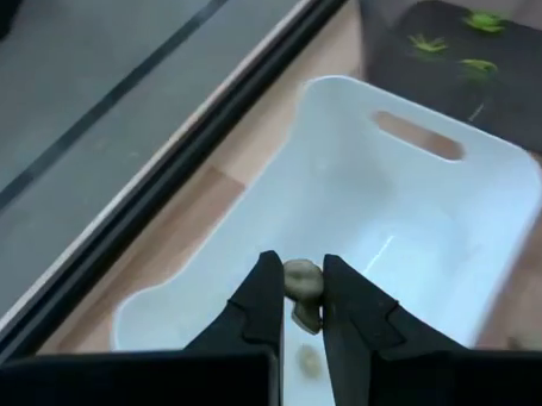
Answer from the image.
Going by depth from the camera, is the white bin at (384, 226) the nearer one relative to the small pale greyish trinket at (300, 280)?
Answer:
Nope.
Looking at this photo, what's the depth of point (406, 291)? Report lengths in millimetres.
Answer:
243 millimetres or so.
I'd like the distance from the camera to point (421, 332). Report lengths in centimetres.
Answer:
That's 6.4 centimetres.
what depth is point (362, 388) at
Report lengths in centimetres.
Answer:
I'd estimate 7.1 centimetres.
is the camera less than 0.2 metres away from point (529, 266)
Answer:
Nope.
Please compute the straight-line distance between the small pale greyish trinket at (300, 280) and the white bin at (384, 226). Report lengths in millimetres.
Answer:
Close to 173 millimetres.
